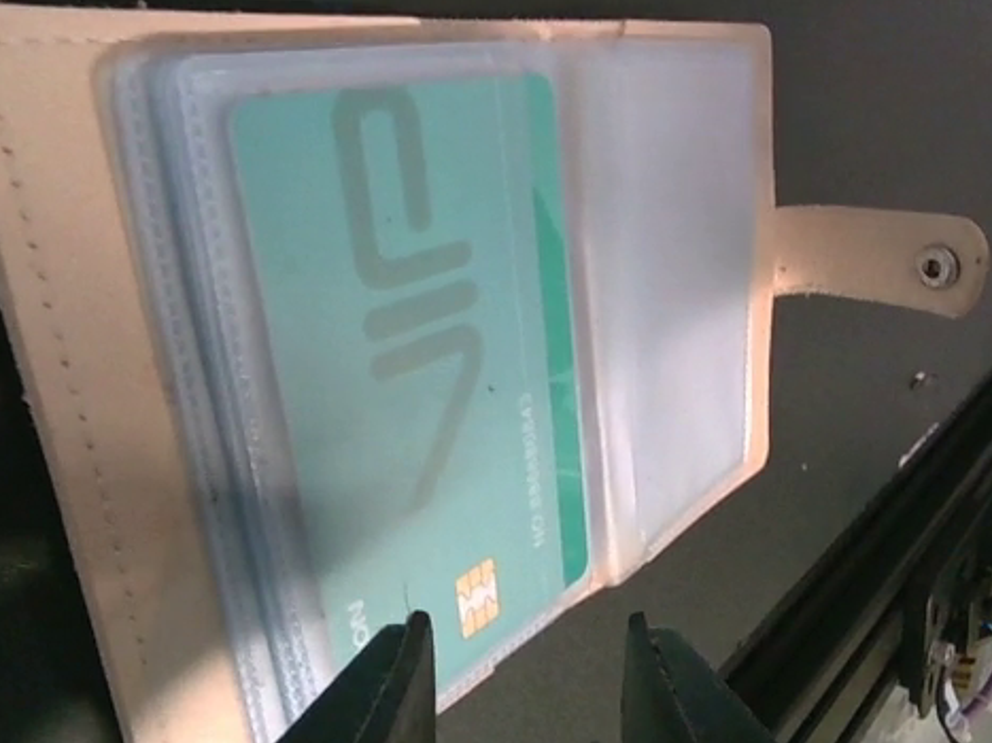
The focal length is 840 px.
lateral correction for the teal credit card at 428,353 - Left
fingertip advance needed to reach the teal credit card at 428,353 - 3.4cm
Up/down (gripper camera) from the gripper axis to the teal credit card at 428,353 - Up
